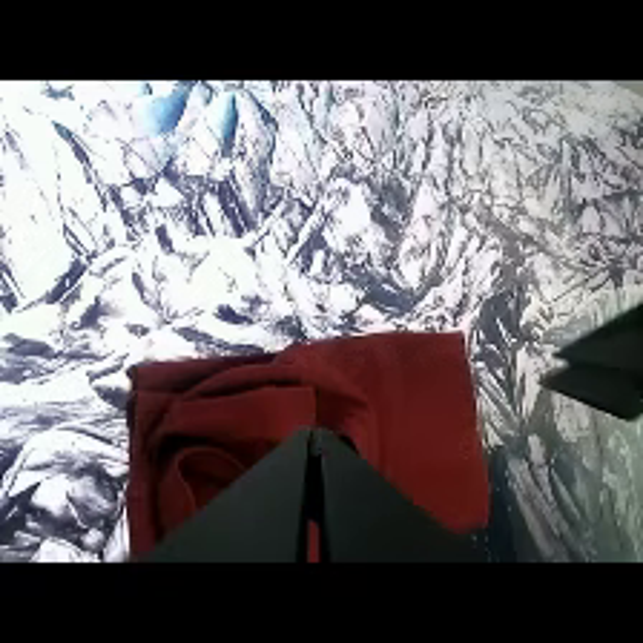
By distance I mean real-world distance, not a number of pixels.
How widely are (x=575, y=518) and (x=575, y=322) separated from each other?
0.211m

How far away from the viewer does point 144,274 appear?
18.46 inches

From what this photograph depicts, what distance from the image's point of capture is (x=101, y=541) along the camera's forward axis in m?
0.423

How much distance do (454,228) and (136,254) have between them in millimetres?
330

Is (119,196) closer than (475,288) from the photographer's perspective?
Yes

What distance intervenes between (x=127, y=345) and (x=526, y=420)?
0.422 meters

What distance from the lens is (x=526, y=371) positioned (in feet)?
2.298

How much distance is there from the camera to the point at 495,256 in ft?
2.280

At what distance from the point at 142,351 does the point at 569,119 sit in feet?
2.044

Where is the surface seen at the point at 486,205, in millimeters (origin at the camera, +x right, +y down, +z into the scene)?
(189, -130, 700)

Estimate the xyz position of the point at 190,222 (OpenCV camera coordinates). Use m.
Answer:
(-0.079, -0.080, 0.498)

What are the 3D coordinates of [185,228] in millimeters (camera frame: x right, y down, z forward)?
(-83, -76, 495)

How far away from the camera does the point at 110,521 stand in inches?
16.85

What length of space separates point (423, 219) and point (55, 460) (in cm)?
39.1

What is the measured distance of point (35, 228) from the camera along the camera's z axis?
1.409ft

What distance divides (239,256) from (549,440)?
39.4 centimetres

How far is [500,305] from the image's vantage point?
0.690 m

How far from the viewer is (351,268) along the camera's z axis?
0.579 metres

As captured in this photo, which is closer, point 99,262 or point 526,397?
point 99,262

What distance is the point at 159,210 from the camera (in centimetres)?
48.5

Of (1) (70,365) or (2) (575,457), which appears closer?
(1) (70,365)
